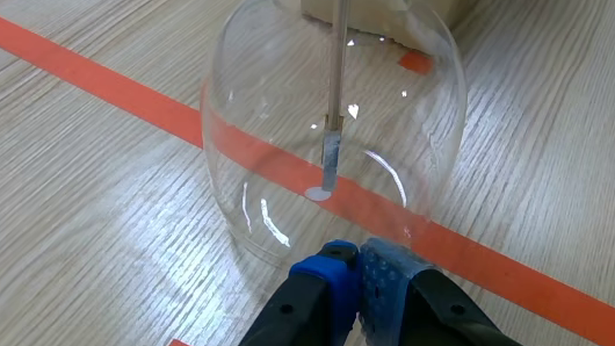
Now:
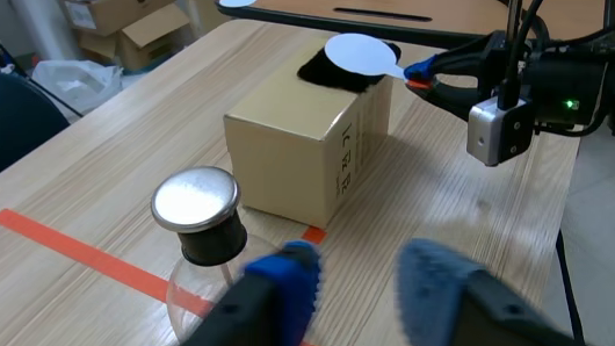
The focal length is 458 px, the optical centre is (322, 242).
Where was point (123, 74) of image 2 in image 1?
out of view
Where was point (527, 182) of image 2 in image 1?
out of view
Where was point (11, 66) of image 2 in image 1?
out of view
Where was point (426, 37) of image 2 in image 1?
out of view
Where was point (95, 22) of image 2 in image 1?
out of view
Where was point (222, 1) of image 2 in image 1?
out of view
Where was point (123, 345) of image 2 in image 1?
[100, 196]
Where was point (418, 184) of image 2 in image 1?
[568, 6]
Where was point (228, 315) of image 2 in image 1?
on the gripper
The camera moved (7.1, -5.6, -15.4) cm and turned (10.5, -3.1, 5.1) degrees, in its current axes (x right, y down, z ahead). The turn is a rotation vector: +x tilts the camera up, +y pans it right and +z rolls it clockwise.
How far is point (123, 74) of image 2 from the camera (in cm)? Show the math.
In image 1: out of view, so can't triangulate
Depth by eye: about 213.1 cm
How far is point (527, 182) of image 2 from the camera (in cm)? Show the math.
In image 1: out of view, so can't triangulate
Depth by eye: about 46.7 cm
